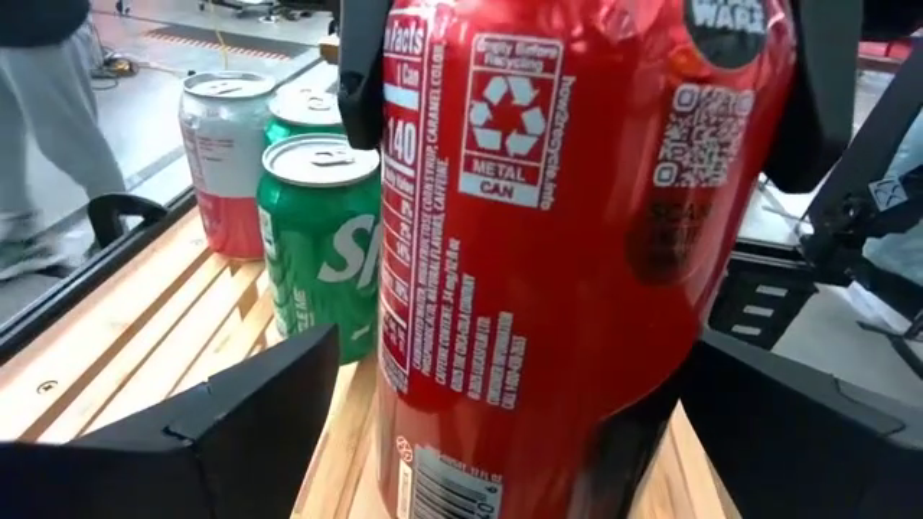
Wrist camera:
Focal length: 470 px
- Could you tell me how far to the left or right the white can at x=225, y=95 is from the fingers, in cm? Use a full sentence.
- The arm's lateral step to align the jaws with the white can at x=225, y=95 is 15.5 centimeters left.
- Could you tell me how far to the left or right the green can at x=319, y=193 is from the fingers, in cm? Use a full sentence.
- The arm's lateral step to align the jaws with the green can at x=319, y=193 is 7.5 centimeters left.
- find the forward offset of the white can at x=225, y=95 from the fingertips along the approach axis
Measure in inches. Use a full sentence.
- The along-axis distance from the fingertips to the white can at x=225, y=95 works out to 7.9 inches.
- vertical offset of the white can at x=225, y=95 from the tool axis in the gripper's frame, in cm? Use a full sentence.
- In the end effector's frame, the vertical correction needed to align with the white can at x=225, y=95 is 5.5 centimeters up.
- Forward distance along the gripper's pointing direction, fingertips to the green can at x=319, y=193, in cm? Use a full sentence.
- Measured along the approach axis, the fingertips are short of the green can at x=319, y=193 by 11.0 centimeters.
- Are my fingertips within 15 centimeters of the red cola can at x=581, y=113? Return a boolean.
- true
